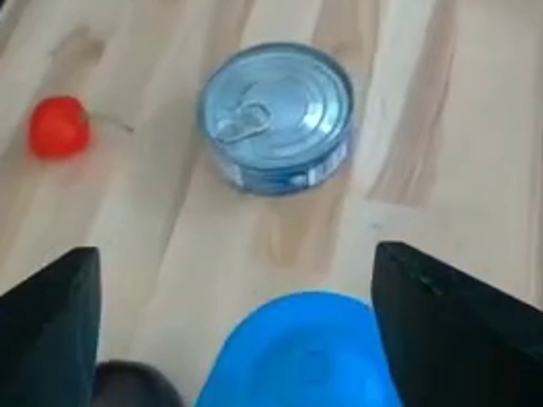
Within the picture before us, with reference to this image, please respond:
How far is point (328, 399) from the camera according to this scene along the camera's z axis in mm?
167

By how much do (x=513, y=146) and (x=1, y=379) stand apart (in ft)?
1.17

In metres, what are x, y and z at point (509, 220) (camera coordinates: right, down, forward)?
(0.120, 0.008, 0.359)

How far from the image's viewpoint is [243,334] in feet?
0.62

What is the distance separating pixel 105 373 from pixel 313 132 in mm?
163

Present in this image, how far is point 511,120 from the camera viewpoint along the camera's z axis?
15.31 inches

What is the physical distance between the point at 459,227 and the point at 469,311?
0.28 metres

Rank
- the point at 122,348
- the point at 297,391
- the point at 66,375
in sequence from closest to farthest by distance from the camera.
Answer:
the point at 66,375, the point at 297,391, the point at 122,348

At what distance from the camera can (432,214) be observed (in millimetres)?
364

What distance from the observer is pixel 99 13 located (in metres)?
0.46

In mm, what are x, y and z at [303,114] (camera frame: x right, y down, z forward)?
(16, -49, 365)

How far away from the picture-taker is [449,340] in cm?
8.9

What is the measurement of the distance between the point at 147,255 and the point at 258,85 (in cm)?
11.3

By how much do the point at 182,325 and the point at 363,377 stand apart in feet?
0.61

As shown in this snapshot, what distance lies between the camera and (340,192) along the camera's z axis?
37.4 cm

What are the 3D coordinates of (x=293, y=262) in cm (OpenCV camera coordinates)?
(1.0, 3.0, 35.6)

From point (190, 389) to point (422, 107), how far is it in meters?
0.20

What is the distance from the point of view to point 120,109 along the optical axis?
41.4 centimetres

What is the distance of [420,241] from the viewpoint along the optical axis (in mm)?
357

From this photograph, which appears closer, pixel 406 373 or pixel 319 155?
pixel 406 373

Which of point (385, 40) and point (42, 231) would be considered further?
point (385, 40)

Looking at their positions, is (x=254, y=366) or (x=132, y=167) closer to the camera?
(x=254, y=366)

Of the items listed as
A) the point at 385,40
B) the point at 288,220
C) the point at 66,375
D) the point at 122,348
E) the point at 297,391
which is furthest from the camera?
the point at 385,40
